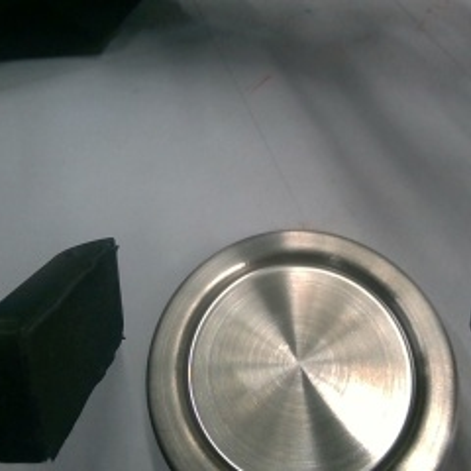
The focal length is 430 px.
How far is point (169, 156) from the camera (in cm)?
16.0
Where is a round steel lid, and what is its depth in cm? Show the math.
Location: (303, 369)
Endpoints: (152, 350), (448, 350)
Apparent size = 448 - 152 = 296 px
Actual size ≈ 7.0 cm
Distance = focal length * actual size / apparent size = 430 * 7.0 / 296 = 10.2 cm
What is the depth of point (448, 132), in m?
0.161
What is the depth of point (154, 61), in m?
0.190
